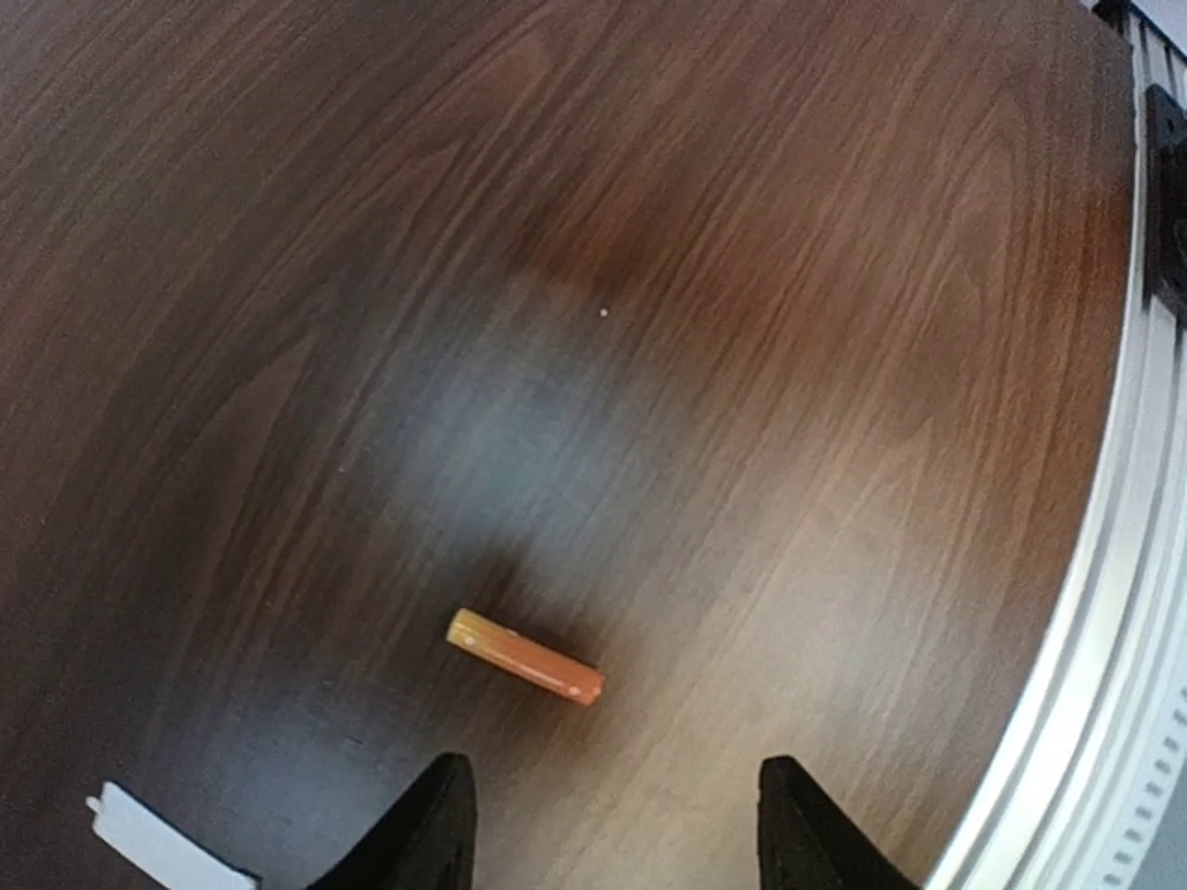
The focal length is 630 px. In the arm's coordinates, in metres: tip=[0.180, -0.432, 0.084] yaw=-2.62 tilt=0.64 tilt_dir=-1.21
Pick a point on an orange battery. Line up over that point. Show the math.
Orange battery: pixel (525, 655)
Spot straight below the gripper: (582, 707)
Offset right in the picture ≈ -0.015 m
Offset up in the picture ≈ 0.016 m
Picture right, in the arm's axes = (cos(yaw), sin(yaw)) = (cos(-2.62), sin(-2.62)) = (-0.867, -0.498)
Picture up, in the arm's axes = (-sin(yaw), cos(yaw)) = (0.498, -0.867)
Move = offset right * picture right + offset up * picture up = -0.015 * (-0.867, -0.498) + 0.016 * (0.498, -0.867) = (0.021, -0.006) m
New position = tip + move = (0.180, -0.432) + (0.021, -0.006) = (0.201, -0.438) m
Distance to move = sqrt(0.021^2 + (-0.006)^2) = 0.022 m
Lined up already (within 0.02 m)? 0.022 >= 0.02, so no
